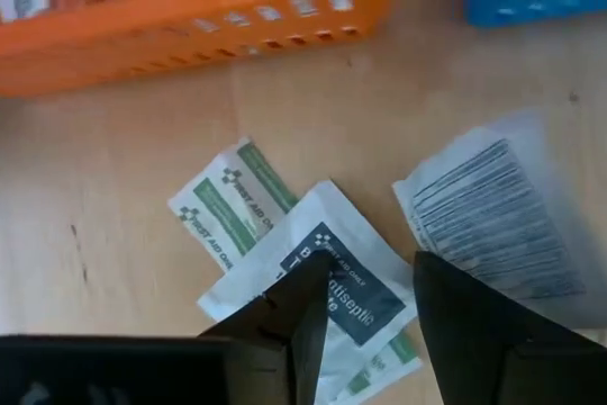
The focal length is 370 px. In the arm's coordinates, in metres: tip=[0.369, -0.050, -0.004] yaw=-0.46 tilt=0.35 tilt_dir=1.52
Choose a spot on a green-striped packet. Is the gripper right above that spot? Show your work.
Green-striped packet: at (229, 207)
Where the gripper would land: (365, 270)
Gap right in the picture ~ -0.042 m
Gap up in the picture ~ 0.019 m
Picture right, in the arm's axes = (cos(yaw), sin(yaw)) = (cos(-0.46), sin(-0.46)) = (0.896, -0.444)
Picture up, in the arm's axes = (-sin(yaw), cos(yaw)) = (0.444, 0.896)
Move = gap right * picture right + gap up * picture up = -0.042 * (0.896, -0.444) + 0.019 * (0.444, 0.896) = (-0.029, 0.036) m
Target = tip + move = (0.369, -0.050) + (-0.029, 0.036) = (0.340, -0.014) m
Length of the move = sqrt((-0.029)**2 + 0.036**2) = 0.046 m
Lined up (within 0.02 m)? 0.046 >= 0.02, so no
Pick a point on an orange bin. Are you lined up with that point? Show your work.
Orange bin: at (171, 41)
Where the gripper would land: (365, 270)
Gap right in the picture ~ -0.041 m
Gap up in the picture ~ 0.058 m
Picture right, in the arm's axes = (cos(yaw), sin(yaw)) = (cos(-0.46), sin(-0.46)) = (0.896, -0.444)
Picture up, in the arm's axes = (-sin(yaw), cos(yaw)) = (0.444, 0.896)
Move = gap right * picture right + gap up * picture up = -0.041 * (0.896, -0.444) + 0.058 * (0.444, 0.896) = (-0.011, 0.070) m
Target = tip + move = (0.369, -0.050) + (-0.011, 0.070) = (0.358, 0.020) m
Length of the move = sqrt((-0.011)**2 + 0.070**2) = 0.071 m
Lined up (within 0.02 m)? 0.071 >= 0.02, so no
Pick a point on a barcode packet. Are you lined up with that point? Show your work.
Barcode packet: at (497, 219)
Where the gripper would land: (365, 270)
Gap right in the picture ~ 0.037 m
Gap up in the picture ~ 0.015 m
Picture right, in the arm's axes = (cos(yaw), sin(yaw)) = (cos(-0.46), sin(-0.46)) = (0.896, -0.444)
Picture up, in the arm's axes = (-sin(yaw), cos(yaw)) = (0.444, 0.896)
Move = gap right * picture right + gap up * picture up = 0.037 * (0.896, -0.444) + 0.015 * (0.444, 0.896) = (0.040, -0.003) m
Target = tip + move = (0.369, -0.050) + (0.040, -0.003) = (0.409, -0.053) m
Length of the move = sqrt(0.040**2 + (-0.003)**2) = 0.040 m
Lined up (within 0.02 m)? 0.040 >= 0.02, so no
